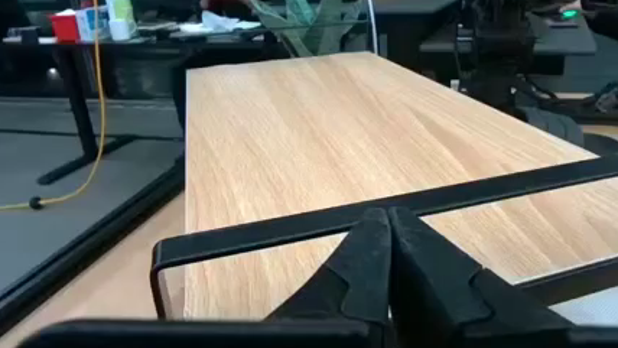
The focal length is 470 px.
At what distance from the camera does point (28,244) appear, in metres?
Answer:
2.133m.
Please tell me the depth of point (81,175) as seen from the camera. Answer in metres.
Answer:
2.758m.
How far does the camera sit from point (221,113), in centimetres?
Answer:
33.6cm.
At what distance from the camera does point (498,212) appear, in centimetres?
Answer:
18.0cm.
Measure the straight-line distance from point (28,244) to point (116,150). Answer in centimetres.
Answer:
103.1cm.
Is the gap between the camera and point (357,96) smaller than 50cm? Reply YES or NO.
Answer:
YES.
